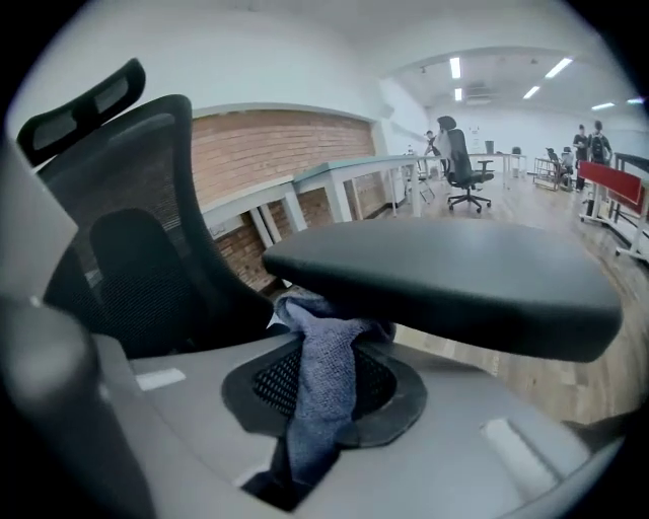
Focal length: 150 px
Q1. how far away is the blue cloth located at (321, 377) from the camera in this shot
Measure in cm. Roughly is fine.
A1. 8 cm.

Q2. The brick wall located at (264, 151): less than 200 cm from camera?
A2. Yes.

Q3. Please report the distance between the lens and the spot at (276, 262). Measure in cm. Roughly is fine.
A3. 14 cm.

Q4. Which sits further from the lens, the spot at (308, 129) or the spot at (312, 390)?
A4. The spot at (308, 129).

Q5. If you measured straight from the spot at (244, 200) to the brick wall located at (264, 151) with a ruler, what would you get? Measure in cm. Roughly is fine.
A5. 81 cm.

